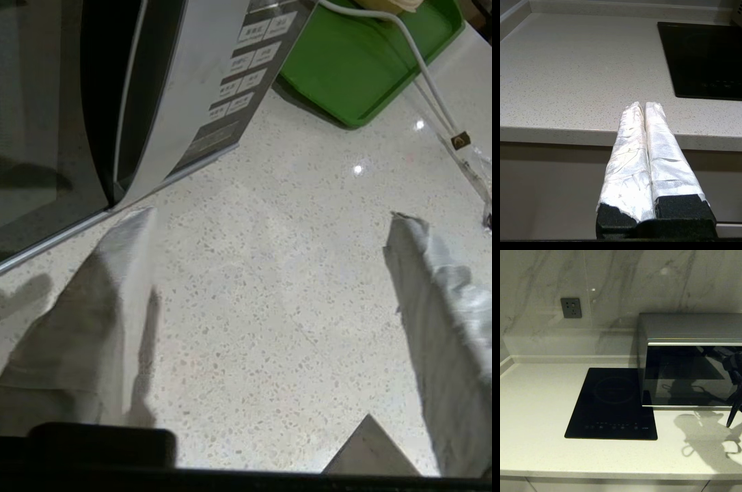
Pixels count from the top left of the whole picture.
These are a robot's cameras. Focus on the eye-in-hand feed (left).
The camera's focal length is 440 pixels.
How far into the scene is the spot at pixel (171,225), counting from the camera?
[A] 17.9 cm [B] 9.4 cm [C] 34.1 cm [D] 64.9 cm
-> C
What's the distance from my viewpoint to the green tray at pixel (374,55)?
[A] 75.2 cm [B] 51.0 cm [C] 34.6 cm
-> B
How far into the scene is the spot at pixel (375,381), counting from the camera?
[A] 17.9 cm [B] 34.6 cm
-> B
